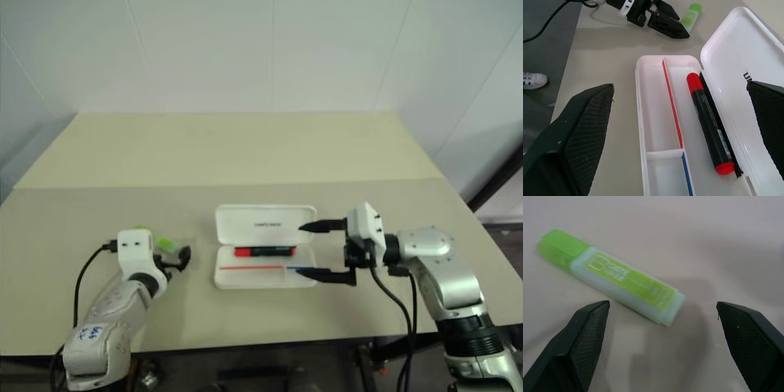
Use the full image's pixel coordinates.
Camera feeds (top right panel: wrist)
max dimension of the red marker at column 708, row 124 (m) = 0.12
